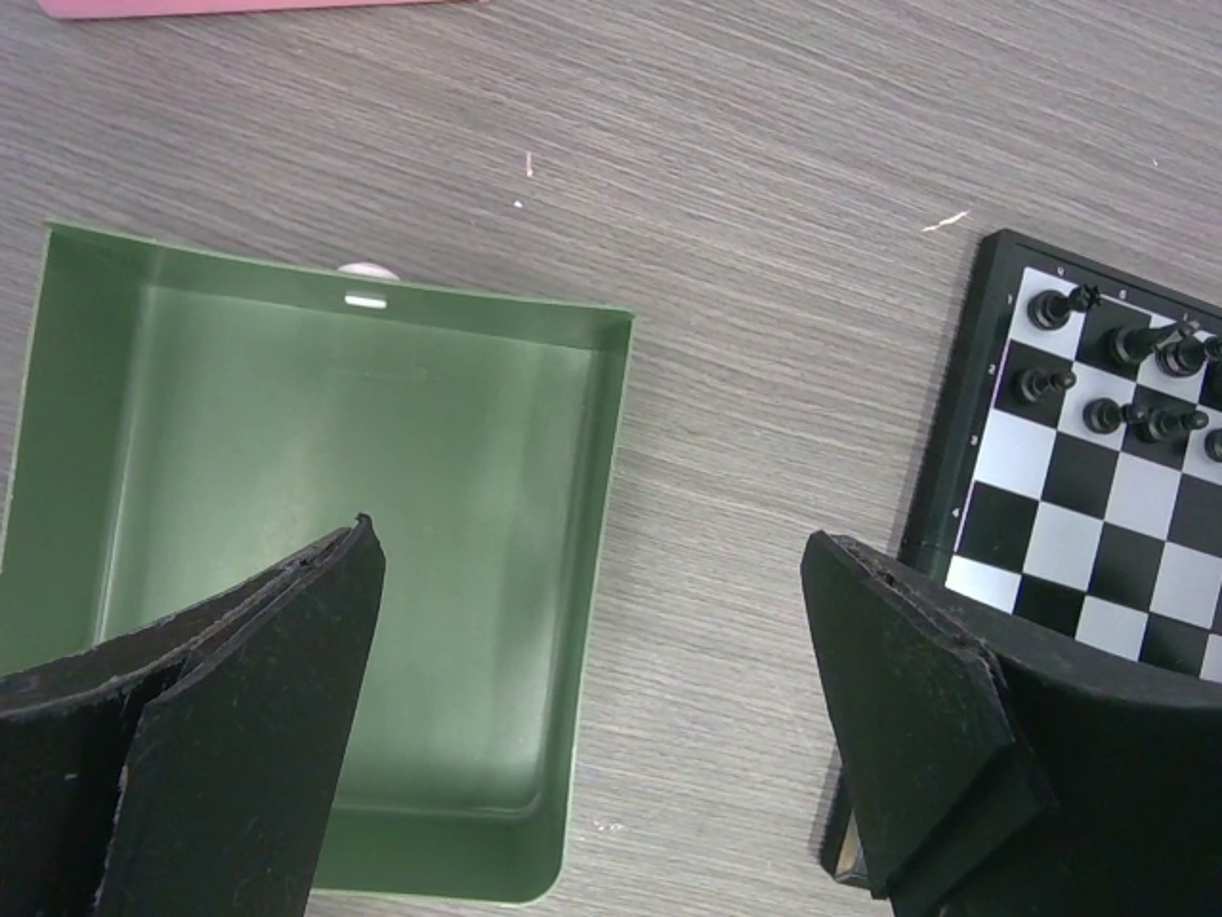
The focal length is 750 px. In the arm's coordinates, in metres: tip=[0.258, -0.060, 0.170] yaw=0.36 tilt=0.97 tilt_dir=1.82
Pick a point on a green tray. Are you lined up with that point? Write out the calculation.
Green tray: at (222, 405)
Going straight down, the gripper lands at: (541, 539)
Gap right in the picture ≈ -0.123 m
Gap up in the picture ≈ 0.052 m
Picture right, in the arm's axes = (cos(yaw), sin(yaw)) = (cos(0.36), sin(0.36)) = (0.936, 0.352)
Picture up, in the arm's axes = (-sin(yaw), cos(yaw)) = (-0.352, 0.936)
Move = gap right × picture right + gap up × picture up = -0.123 × (0.936, 0.352) + 0.052 × (-0.352, 0.936) = (-0.133, 0.005) m
Goal = tip + move = (0.258, -0.060) + (-0.133, 0.005) = (0.125, -0.055) m
Distance to move = √((-0.133)² + 0.005²) = 0.133 m
Lined up (within 0.02 m)? 0.133 ≥ 0.02, so no
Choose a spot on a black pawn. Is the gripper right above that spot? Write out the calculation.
Black pawn: at (1051, 310)
Going straight down, the gripper lands at: (541, 539)
Gap right in the picture ≈ 0.215 m
Gap up in the picture ≈ 0.097 m
Picture right, in the arm's axes = (cos(yaw), sin(yaw)) = (cos(0.36), sin(0.36)) = (0.936, 0.352)
Picture up, in the arm's axes = (-sin(yaw), cos(yaw)) = (-0.352, 0.936)
Move = gap right × picture right + gap up × picture up = 0.215 × (0.936, 0.352) + 0.097 × (-0.352, 0.936) = (0.167, 0.166) m
Goal = tip + move = (0.258, -0.060) + (0.167, 0.166) = (0.425, 0.106) m
Distance to move = √(0.167² + 0.166²) = 0.235 m
Lined up (within 0.02 m)? 0.235 ≥ 0.02, so no
